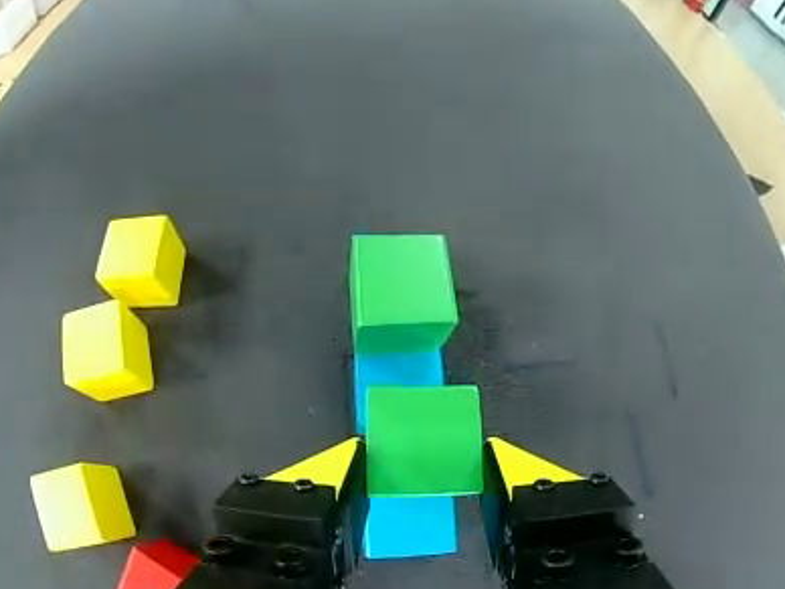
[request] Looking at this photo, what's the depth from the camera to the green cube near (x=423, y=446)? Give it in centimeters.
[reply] 10.1 cm
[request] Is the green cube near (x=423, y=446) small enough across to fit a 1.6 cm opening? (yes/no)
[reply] no
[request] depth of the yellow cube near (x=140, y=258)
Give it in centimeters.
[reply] 14.1 cm
